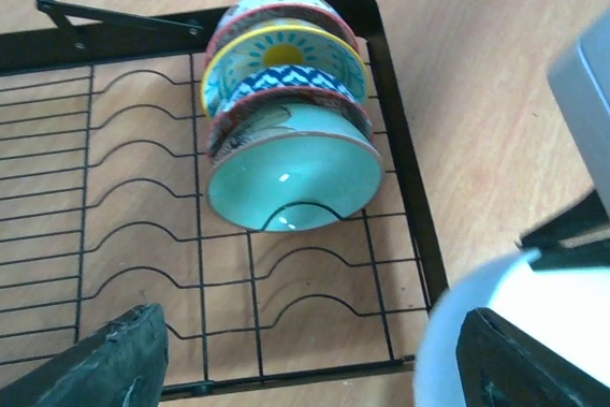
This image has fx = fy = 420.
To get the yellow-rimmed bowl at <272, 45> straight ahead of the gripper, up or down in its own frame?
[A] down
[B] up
[B]

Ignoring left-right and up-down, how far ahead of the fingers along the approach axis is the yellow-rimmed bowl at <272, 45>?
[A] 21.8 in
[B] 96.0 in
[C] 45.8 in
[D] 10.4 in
[D]

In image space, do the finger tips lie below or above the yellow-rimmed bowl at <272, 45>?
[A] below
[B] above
[A]

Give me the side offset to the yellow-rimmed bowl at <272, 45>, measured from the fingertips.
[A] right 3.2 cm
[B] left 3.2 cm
[B]

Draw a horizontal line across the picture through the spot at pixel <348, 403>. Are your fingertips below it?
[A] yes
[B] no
[B]

